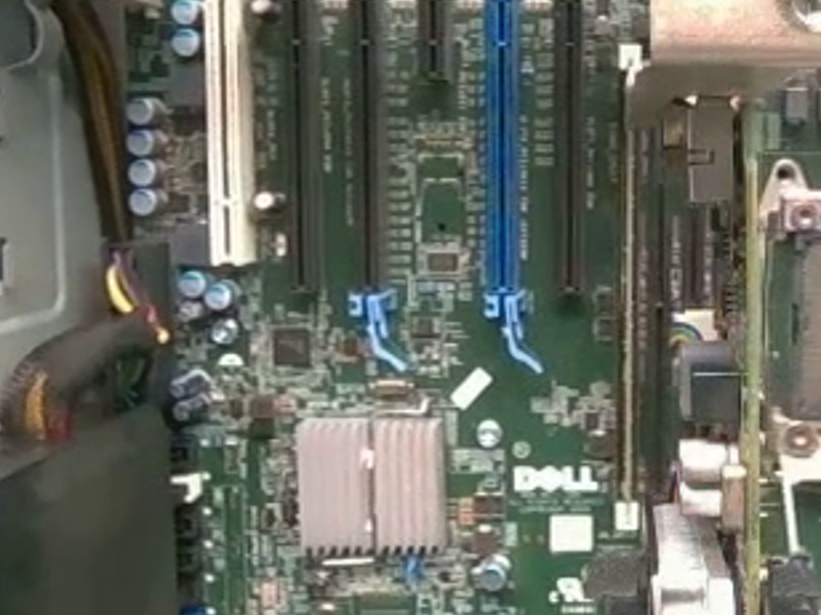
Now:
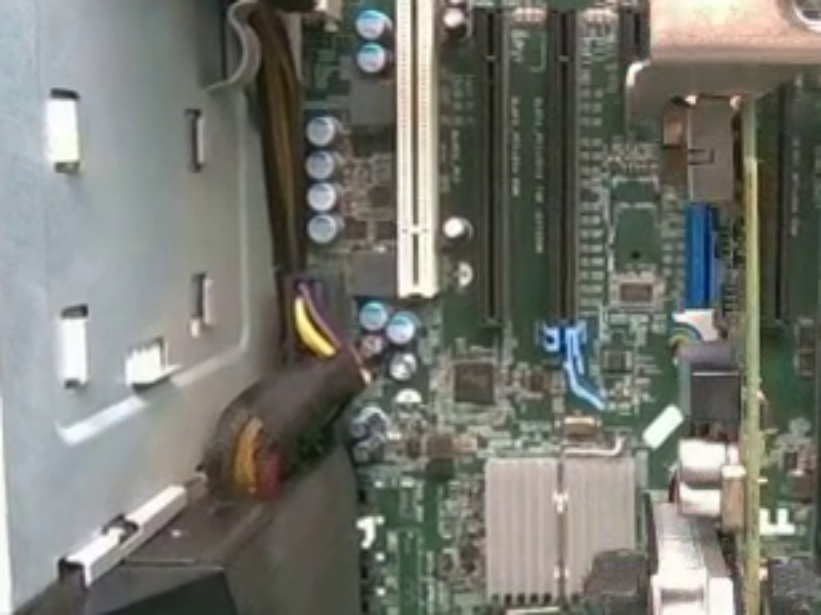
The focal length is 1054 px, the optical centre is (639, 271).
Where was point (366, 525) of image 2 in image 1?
[189, 481]
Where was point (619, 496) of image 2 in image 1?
[425, 453]
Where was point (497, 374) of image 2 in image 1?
[313, 338]
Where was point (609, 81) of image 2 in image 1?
[413, 63]
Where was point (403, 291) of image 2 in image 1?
[216, 260]
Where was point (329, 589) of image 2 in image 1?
[129, 534]
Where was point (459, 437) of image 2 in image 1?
[279, 399]
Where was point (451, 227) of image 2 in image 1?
[262, 200]
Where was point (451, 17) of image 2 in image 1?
[258, 3]
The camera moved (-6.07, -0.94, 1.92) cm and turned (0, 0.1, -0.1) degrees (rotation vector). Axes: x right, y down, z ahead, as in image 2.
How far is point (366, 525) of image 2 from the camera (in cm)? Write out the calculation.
Same point in image 1: (189, 481)
Lens distortion: small
With the camera's turn undone = (189, 481) rotated by (0, -0.1, 0.1) degrees = (186, 480)
Disparity in x = 186 - 366 = -180 px
Pixels from centre = 186 - 639 = -453 px
Depth = (focal length * move right - pixels from centre * move ahead) / disparity = (1054 * (-6.07) - (-453) * 1.92) / (-180) = (-6397.78 - (-869.76)) / (-180) = -5528.02 / (-180) = 30.7 cm
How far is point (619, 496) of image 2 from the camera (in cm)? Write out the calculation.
Same point in image 1: (425, 453)
Lens distortion: small
With the camera's turn undone = (425, 453) rotated by (0, -0.1, 0.1) degrees = (423, 453)
Disparity in x = 423 - 619 = -196 px
Pixels from centre = 423 - 639 = -216 px
Depth = (focal length * move right - pixels from centre * move ahead) / disparity = (1054 * (-6.07) - (-216) * 1.92) / (-196) = (-6397.78 - (-414.72)) / (-196) = -5983.06 / (-196) = 30.5 cm
